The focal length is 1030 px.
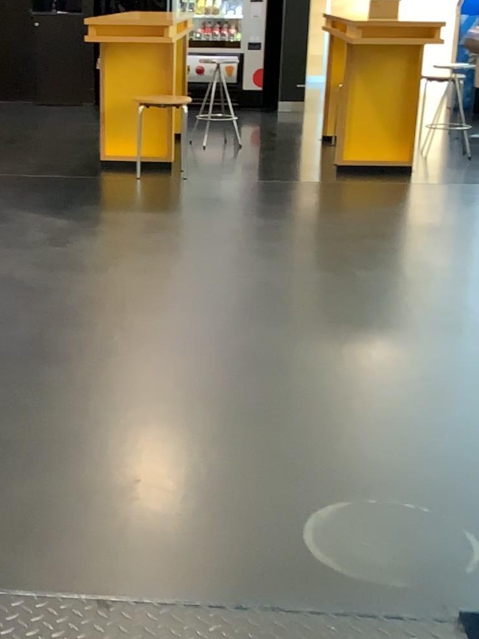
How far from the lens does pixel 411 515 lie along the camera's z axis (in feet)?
7.27

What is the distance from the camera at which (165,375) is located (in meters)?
2.95

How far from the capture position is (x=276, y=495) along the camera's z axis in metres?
2.28

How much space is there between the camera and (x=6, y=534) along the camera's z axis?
204cm

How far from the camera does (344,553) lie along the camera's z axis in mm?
2053

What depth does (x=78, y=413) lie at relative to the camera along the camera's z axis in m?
2.65

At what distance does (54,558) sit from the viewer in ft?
6.45

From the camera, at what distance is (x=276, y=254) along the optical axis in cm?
431

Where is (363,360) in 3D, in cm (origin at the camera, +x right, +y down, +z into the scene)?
(37, 12, 313)

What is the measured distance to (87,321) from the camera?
3.39 meters
